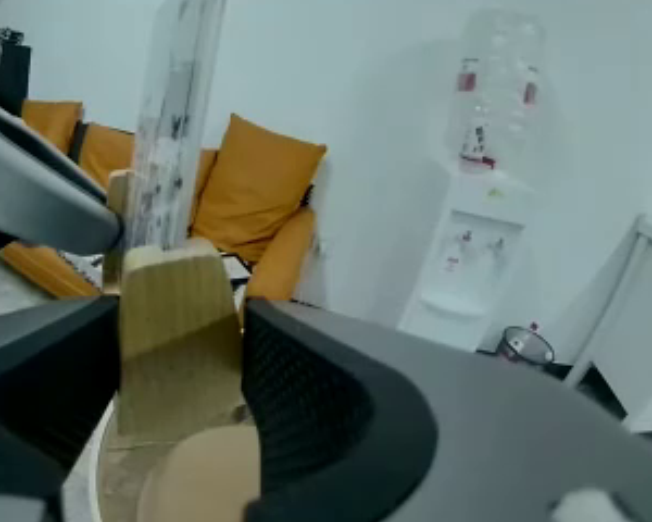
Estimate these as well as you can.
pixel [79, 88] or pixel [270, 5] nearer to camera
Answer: Pixel [270, 5].
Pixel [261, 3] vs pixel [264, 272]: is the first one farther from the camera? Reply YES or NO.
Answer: YES.
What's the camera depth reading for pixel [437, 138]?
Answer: 119 cm.
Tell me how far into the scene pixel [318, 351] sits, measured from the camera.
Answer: 8 cm.
